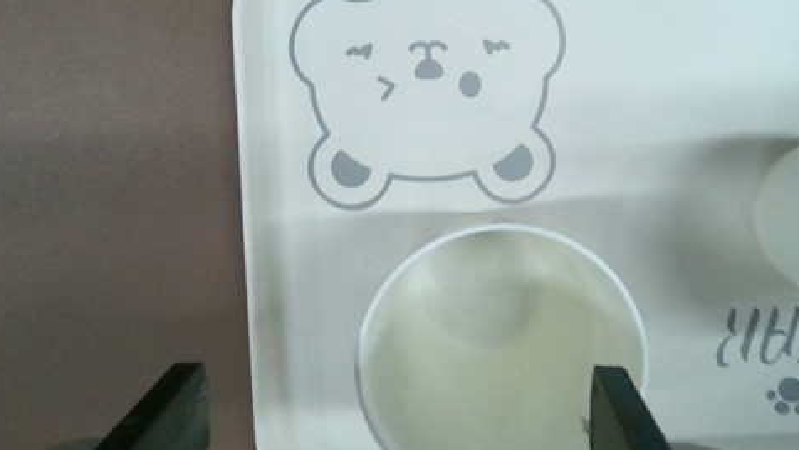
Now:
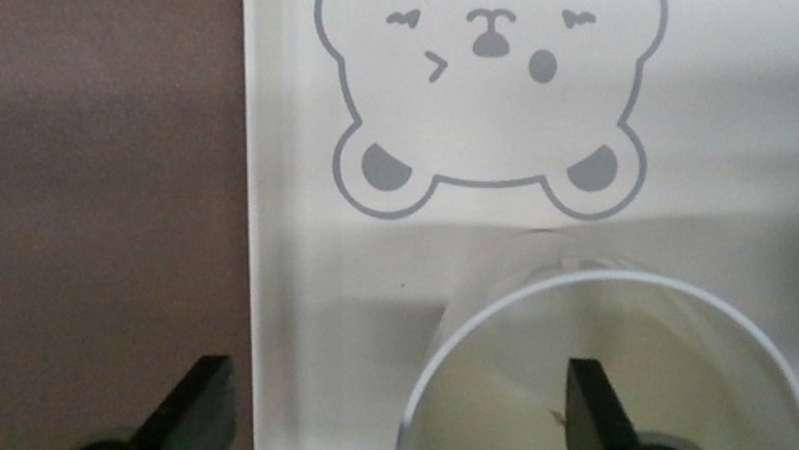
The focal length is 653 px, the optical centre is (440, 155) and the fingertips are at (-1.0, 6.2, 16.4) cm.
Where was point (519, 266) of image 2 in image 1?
[455, 240]
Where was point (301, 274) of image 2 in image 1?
[286, 257]
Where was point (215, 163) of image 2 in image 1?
[214, 172]
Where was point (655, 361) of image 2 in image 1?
[567, 314]
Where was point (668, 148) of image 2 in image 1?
[572, 144]
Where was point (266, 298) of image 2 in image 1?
[258, 276]
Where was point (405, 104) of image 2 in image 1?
[363, 119]
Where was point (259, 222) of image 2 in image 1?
[251, 217]
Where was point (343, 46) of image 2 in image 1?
[312, 74]
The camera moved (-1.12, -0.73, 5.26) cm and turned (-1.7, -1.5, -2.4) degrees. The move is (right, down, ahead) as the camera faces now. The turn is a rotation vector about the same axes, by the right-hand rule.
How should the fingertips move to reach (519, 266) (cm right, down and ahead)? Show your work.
Same point in image 1: (455, 240)
Lens distortion: small
With the camera's turn undone = (455, 240) rotated by (1.7, 1.5, 2.4) degrees = (469, 221)
Shift in x = 469 - 519 = -50 px
Pixels from centre = 469 - 440 = 29 px
Depth = (focal length × move right - pixels from centre × move ahead) / shift = (653 × (-1.12) - 29 × 5.26) / (-50) = (-731.36 - 152.54) / (-50) = -883.9 / (-50) = 17.7 cm
Right of the camera = (x - centre x) × depth / focal length = (519 - 440) × 17.7 / 653 = 2.1 cm
Down from the camera = (y - centre y) × depth / focal length = (266 - 155) × 17.7 / 653 = 3.0 cm
Offset = (right, down, depth) - fingertips = (2.1, 3.0, 17.7) - (-1.0, 6.2, 16.4) = (3.1, -3.2, 1.3) cm
Between the fingers? no
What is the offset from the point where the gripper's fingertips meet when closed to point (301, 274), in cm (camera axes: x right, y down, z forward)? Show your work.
Same point in image 1: (286, 257)
Lens distortion: small
With the camera's turn undone = (286, 257) rotated by (1.7, 1.5, 2.4) degrees = (301, 231)
Shift in y = 231 - 274 = -43 px
Pixels from centre = 231 - 155 = 76 px
Depth = (focal length × move down - pixels from centre × move ahead) / shift = (653 × (-0.73) - 76 × 5.26) / (-43) = (-476.69 - 399.76) / (-43) = -876.45 / (-43) = 20.4 cm
Right of the camera = (x - centre x) × depth / focal length = (301 - 440) × 20.4 / 653 = -4.3 cm
Down from the camera = (y - centre y) × depth / focal length = (274 - 155) × 20.4 / 653 = 3.7 cm
Offset = (right, down, depth) - fingertips = (-4.3, 3.7, 20.4) - (-1.0, 6.2, 16.4) = (-3.3, -2.5, 4.0) cm
Between the fingers? no
